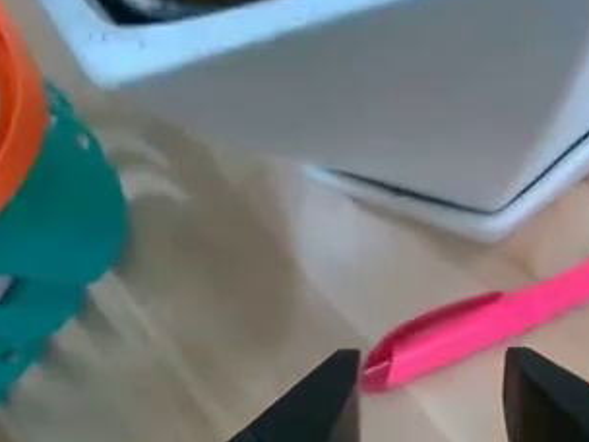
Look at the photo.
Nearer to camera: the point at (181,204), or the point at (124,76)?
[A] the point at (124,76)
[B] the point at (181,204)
A
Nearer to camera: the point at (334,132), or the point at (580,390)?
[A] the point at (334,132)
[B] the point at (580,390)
B
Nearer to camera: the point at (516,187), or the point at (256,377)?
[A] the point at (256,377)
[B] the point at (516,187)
B
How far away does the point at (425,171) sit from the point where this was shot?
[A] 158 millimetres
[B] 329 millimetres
A
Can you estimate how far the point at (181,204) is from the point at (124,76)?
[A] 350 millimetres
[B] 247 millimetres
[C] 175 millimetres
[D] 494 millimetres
C
